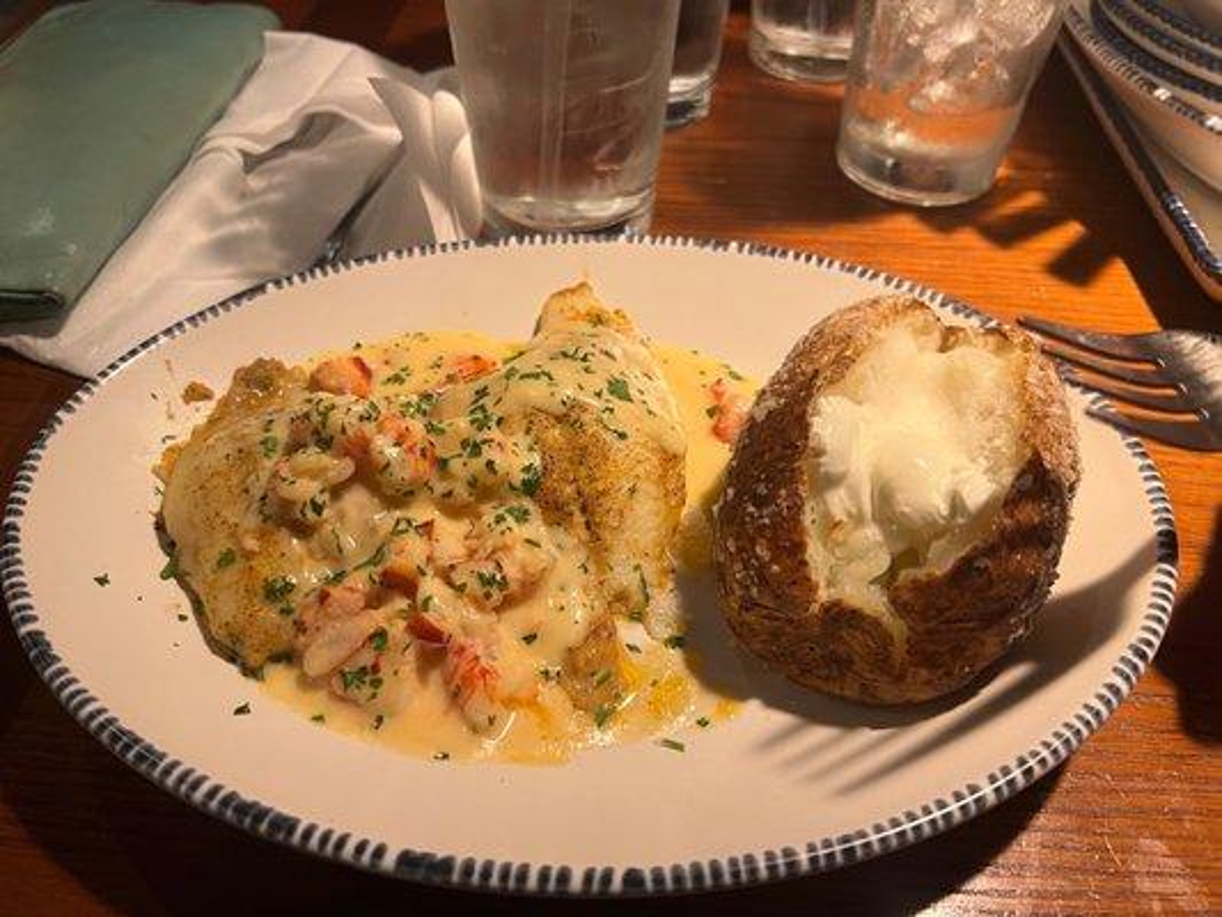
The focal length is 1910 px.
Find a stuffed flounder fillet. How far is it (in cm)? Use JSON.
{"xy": [441, 519], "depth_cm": 52.3}
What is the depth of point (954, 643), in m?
0.466
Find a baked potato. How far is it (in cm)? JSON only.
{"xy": [895, 503], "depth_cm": 47.2}
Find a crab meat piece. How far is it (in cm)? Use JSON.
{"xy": [338, 643], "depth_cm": 48.7}
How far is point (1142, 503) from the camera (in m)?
0.522
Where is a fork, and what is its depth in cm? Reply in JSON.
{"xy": [1147, 379], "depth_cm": 56.3}
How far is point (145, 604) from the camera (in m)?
0.504
